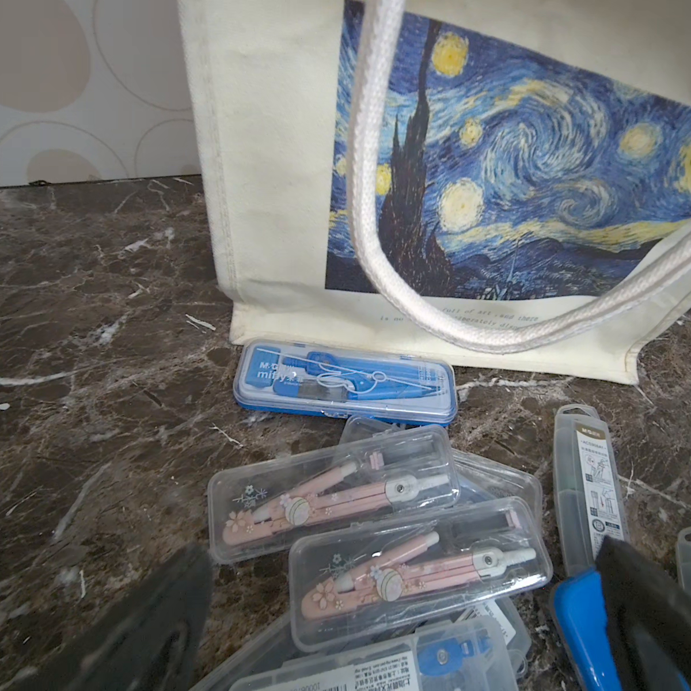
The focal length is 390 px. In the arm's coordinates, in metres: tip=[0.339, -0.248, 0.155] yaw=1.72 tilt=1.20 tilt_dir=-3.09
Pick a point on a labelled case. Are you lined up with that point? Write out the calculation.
Labelled case: pixel (279, 500)
Where the gripper would land if it went straight down: (349, 631)
Offset right in the picture ~ -0.042 m
Offset up in the picture ~ 0.056 m
Picture right, in the arm's axes = (cos(yaw), sin(yaw)) = (cos(1.72), sin(1.72)) = (-0.149, 0.989)
Picture up, in the arm's axes = (-sin(yaw), cos(yaw)) = (-0.989, -0.149)
Move = offset right * picture right + offset up * picture up = -0.042 * (-0.149, 0.989) + 0.056 * (-0.989, -0.149) = (-0.049, -0.050) m
Target = tip + move = (0.339, -0.248) + (-0.049, -0.050) = (0.290, -0.298) m
Distance to move = sqrt((-0.049)**2 + (-0.050)**2) = 0.070 m
Lined up (within 0.02 m)? 0.070 >= 0.02, so no
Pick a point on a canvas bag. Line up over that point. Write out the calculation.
Canvas bag: pixel (552, 169)
Where the gripper would land if it went straight down: (349, 631)
Offset right in the picture ~ 0.085 m
Offset up in the picture ~ 0.194 m
Picture right, in the arm's axes = (cos(yaw), sin(yaw)) = (cos(1.72), sin(1.72)) = (-0.149, 0.989)
Picture up, in the arm's axes = (-sin(yaw), cos(yaw)) = (-0.989, -0.149)
Move = offset right * picture right + offset up * picture up = 0.085 * (-0.149, 0.989) + 0.194 * (-0.989, -0.149) = (-0.205, 0.055) m
Target = tip + move = (0.339, -0.248) + (-0.205, 0.055) = (0.134, -0.193) m
Distance to move = sqrt((-0.205)**2 + 0.055**2) = 0.212 m
Lined up before the move (within 0.02 m)? 0.212 >= 0.02, so no
